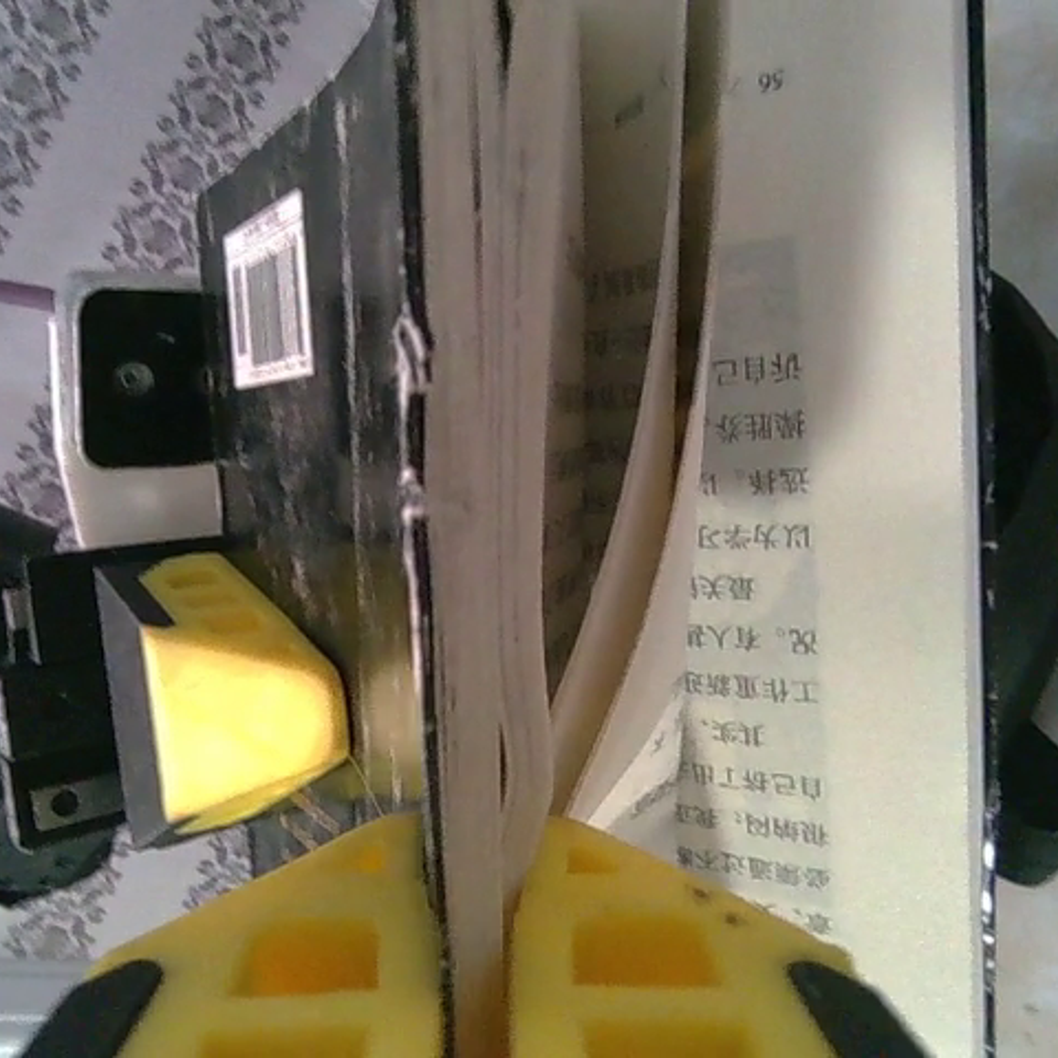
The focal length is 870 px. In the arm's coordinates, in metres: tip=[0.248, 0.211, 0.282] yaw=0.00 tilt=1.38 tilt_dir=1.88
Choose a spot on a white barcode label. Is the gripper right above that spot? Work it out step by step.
White barcode label: pixel (272, 289)
Going straight down, the gripper lands at: (968, 993)
Gap right in the picture: about -0.004 m
Gap up in the picture: about 0.089 m
Picture right, in the arm's axes = (cos(yaw), sin(yaw)) = (cos(0.00), sin(0.00)) = (1.000, 0.000)
Picture up, in the arm's axes = (-sin(yaw), cos(yaw)) = (0.000, 1.000)
Move = gap right * picture right + gap up * picture up = -0.004 * (1.000, 0.000) + 0.089 * (0.000, 1.000) = (-0.004, 0.089) m
Target = tip + move = (0.248, 0.211) + (-0.004, 0.089) = (0.244, 0.300) m
Length of the move = sqrt((-0.004)^2 + 0.089^2) = 0.089 m
Lined up (within 0.02 m)? 0.089 >= 0.02, so no
